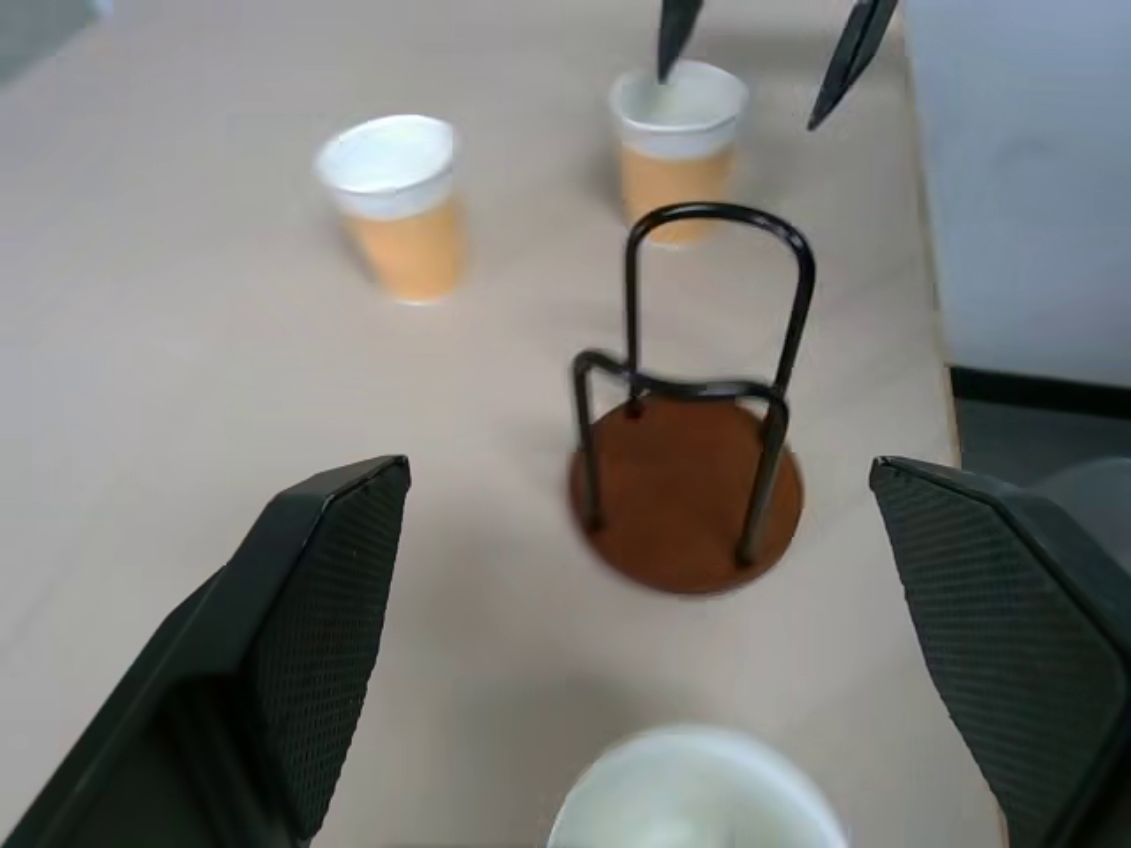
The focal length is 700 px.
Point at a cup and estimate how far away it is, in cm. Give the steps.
Location: (394, 234)
Opposite edges: (369, 122), (455, 287)
Apparent size = √((455 − 369)² + (287 − 122)²) = 186 px
Physical size ≈ 10.0 cm
Distance from the camera = focal length × physical size / apparent size = 700 × 10.0 / 186 = 37.6 cm
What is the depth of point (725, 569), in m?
0.29
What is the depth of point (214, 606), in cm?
6.3
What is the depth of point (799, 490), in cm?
30.9
